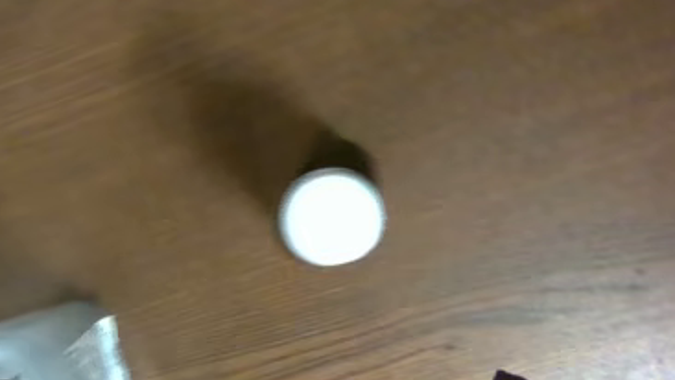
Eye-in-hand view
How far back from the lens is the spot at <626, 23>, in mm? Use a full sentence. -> Along the camera's viewing axis, the spot at <626, 23> is 303 mm out.
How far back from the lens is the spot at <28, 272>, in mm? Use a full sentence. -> Along the camera's viewing axis, the spot at <28, 272> is 295 mm out.
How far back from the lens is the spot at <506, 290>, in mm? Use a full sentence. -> Along the camera's viewing axis, the spot at <506, 290> is 311 mm out.
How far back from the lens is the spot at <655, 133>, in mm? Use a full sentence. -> Along the camera's viewing axis, the spot at <655, 133> is 309 mm out.
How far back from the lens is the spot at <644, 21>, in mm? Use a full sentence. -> Along the camera's viewing axis, the spot at <644, 21> is 304 mm out.
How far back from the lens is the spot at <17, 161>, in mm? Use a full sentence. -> Along the camera's viewing axis, the spot at <17, 161> is 290 mm out.
